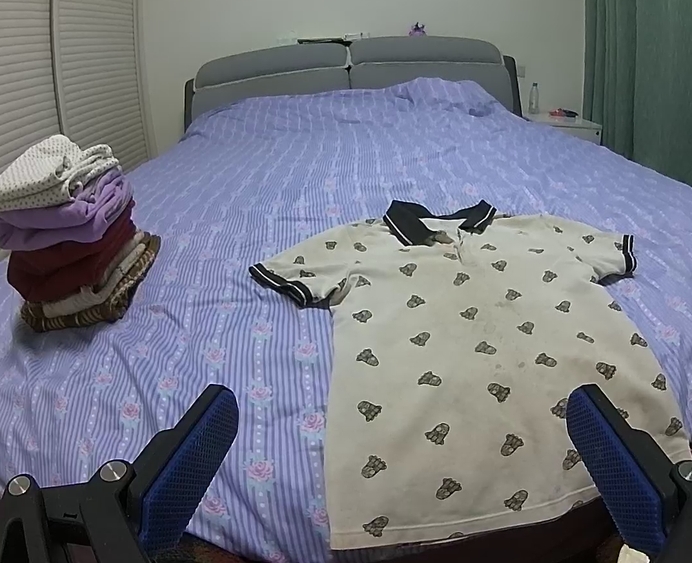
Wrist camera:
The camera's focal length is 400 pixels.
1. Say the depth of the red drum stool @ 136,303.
No red drum stool in view, so I can't say.
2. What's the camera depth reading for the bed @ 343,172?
It's 83cm away.
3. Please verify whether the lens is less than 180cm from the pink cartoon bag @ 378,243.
I can't answer that: there isn't a pink cartoon bag in the photo.
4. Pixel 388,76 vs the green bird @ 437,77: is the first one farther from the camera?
No green bird in view, so I can't say.
